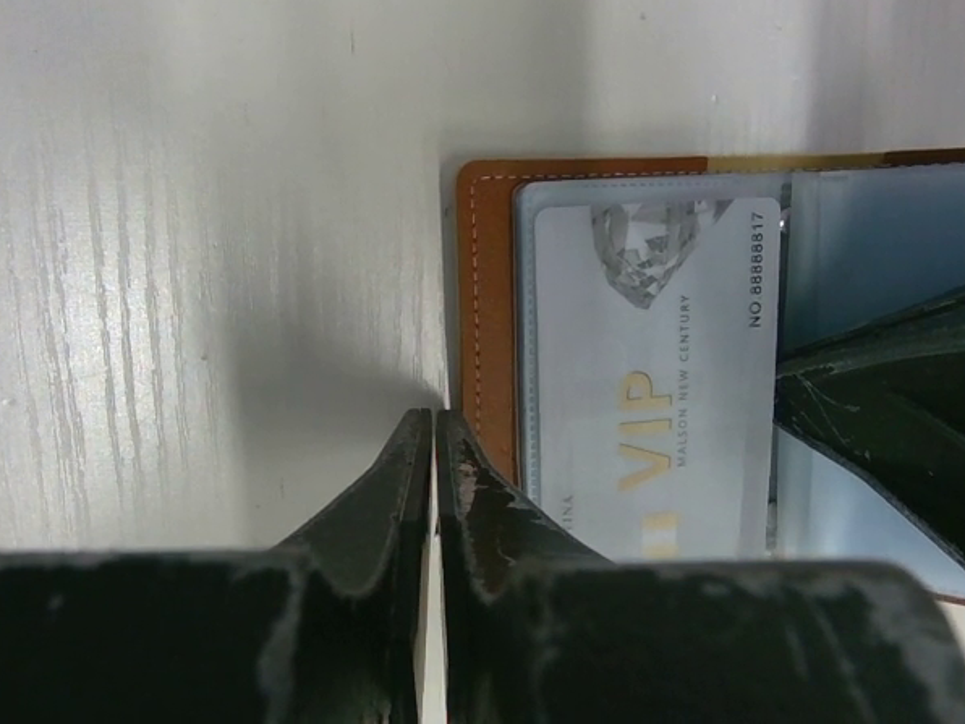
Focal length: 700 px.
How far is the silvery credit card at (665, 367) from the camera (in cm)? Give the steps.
Physical size ≈ 5.7 cm
Edge pixels: (521, 370), (772, 365)
Apparent size = √((772 − 521)² + (370 − 365)²) = 251 px
Depth = focal length × physical size / apparent size = 700 × 5.7 / 251 = 15.9 cm
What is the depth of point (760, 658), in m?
0.030
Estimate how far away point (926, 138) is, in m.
0.174
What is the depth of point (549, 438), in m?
0.150
